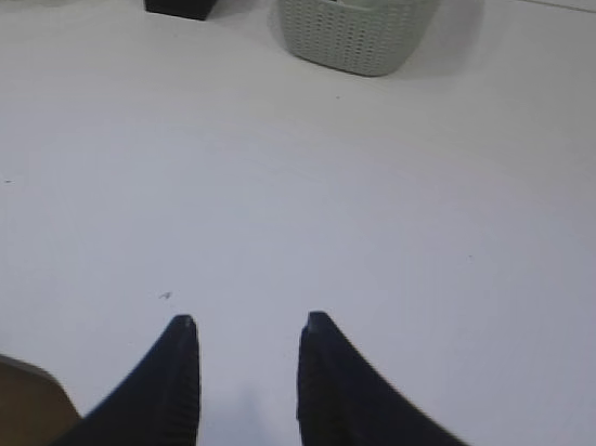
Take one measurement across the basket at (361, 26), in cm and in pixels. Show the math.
Actual size: about 13.5 cm
Edge pixels: (282, 27), (426, 27)
Size in the image = 426 - 282 = 144 px
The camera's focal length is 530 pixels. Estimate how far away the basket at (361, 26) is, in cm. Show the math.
Distance = focal length * actual size / size in the image = 530 * 13.5 / 144 = 49.7 cm
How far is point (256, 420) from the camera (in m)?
0.32
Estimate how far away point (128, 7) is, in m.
0.61
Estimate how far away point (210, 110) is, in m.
0.50
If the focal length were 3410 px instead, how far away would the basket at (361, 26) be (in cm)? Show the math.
Distance = focal length * actual size / size in the image = 3410 * 13.5 / 144 = 319.7 cm
